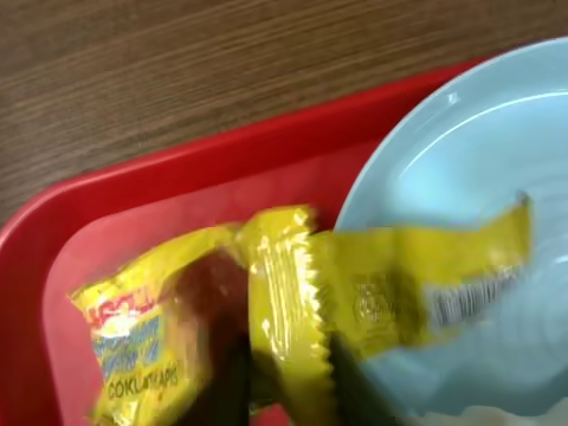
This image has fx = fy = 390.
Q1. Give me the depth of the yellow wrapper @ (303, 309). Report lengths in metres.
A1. 0.073

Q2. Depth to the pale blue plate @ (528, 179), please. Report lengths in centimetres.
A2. 13.2

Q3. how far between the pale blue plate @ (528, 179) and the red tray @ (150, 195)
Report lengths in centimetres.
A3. 13.6

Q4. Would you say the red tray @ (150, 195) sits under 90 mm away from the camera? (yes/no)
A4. no

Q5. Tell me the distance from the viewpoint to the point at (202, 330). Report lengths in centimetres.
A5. 8.8

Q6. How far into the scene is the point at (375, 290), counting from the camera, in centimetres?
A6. 10.9

